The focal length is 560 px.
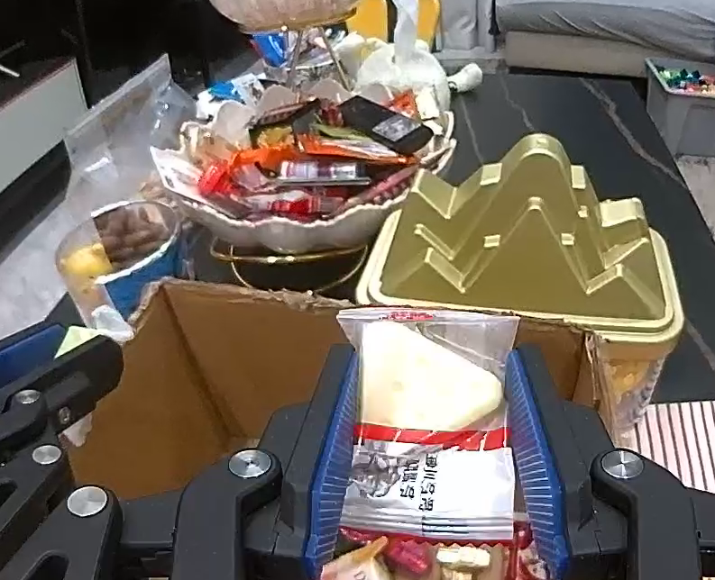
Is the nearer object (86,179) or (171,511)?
(171,511)

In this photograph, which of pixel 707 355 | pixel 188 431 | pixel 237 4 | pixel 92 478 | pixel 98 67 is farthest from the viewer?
pixel 98 67

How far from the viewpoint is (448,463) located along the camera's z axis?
103 mm

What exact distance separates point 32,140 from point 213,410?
4.520ft

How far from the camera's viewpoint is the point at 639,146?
0.68 metres

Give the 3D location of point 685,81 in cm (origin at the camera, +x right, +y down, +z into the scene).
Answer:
(98.3, -61.1, 137.6)

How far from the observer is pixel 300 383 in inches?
12.66

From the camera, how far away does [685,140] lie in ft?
4.46

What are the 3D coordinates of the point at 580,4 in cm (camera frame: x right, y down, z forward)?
(67.5, -87.2, 144.9)

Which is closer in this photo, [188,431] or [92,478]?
[92,478]

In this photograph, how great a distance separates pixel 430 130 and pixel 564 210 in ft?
0.66

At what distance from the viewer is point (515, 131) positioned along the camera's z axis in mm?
732

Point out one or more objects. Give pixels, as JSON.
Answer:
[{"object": "clear red-banded pastry packet", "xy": [429, 445]}]

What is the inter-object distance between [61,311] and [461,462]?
21.10 inches

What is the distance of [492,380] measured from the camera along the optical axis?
0.370 ft

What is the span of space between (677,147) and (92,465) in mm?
1628

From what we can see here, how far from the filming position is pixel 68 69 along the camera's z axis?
1429 mm

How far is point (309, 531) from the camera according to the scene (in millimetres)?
73
